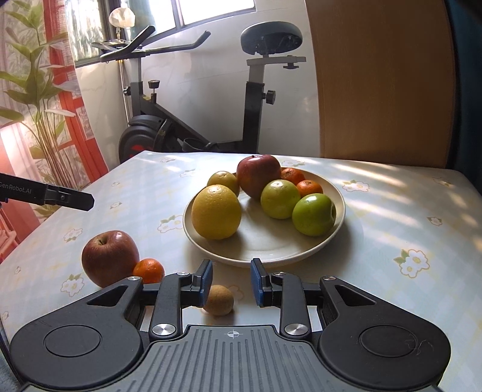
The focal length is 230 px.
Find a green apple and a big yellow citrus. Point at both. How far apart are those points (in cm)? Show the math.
Green apple: at (315, 214), depth ≈ 21.1 cm
Big yellow citrus: at (216, 213), depth ≈ 23.7 cm
Difference in the image plane ≈ 9.8 cm
Depth difference = 23.7 - 21.1 = 2.6 cm
Straight-line distance = √(difference in the image plane² + depth difference²) = √(9.8² + 2.6²) = 10.1 cm
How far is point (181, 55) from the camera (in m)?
0.98
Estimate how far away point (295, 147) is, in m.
1.06
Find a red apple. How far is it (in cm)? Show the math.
Location: (259, 175)
Opposite edges: (241, 189), (274, 156)
Apparent size = √((274 - 241)² + (189 - 156)²) = 47 px
Actual size ≈ 6.1 cm
Distance from the camera = focal length × actual size / apparent size = 230 × 6.1 / 47 = 29.9 cm
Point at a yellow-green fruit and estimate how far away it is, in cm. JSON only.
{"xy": [280, 199], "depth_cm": 25.3}
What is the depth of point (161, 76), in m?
1.10
